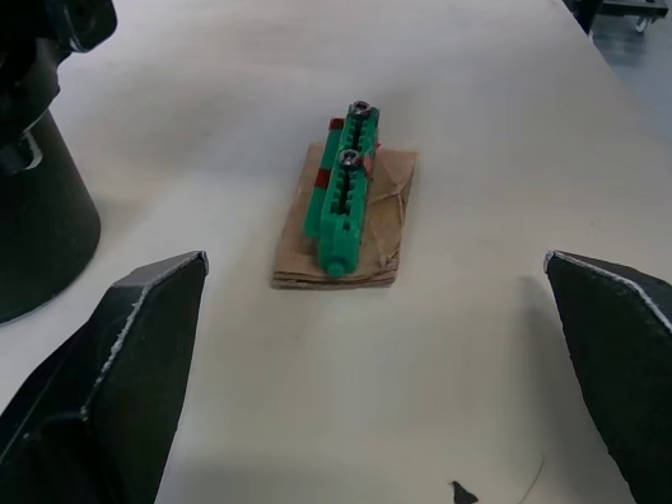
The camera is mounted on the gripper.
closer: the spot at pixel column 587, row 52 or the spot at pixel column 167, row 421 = the spot at pixel column 167, row 421
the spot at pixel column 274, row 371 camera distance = 9.8 cm
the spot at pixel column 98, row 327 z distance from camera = 6.6 cm
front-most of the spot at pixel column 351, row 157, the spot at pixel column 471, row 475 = the spot at pixel column 471, row 475
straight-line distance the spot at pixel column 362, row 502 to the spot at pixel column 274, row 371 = 2.9 cm
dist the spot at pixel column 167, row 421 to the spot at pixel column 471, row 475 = 5.1 cm
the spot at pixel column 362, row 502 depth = 8.2 cm
